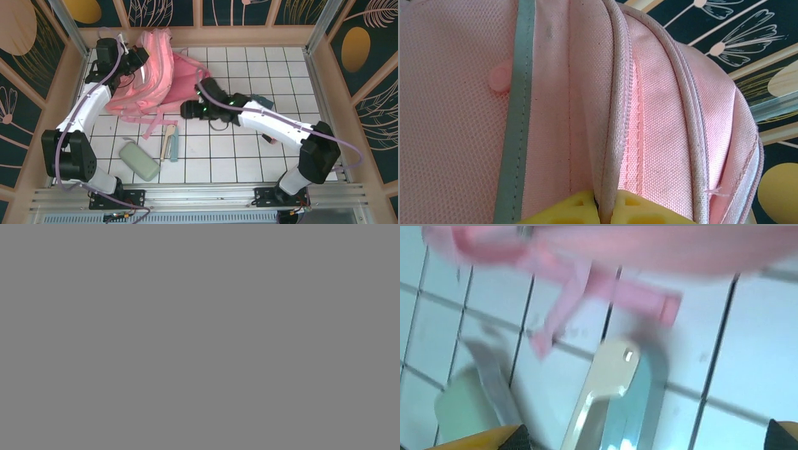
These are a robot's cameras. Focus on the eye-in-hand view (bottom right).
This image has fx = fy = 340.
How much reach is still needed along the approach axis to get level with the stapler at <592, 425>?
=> 12.7 centimetres
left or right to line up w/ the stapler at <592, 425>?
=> left
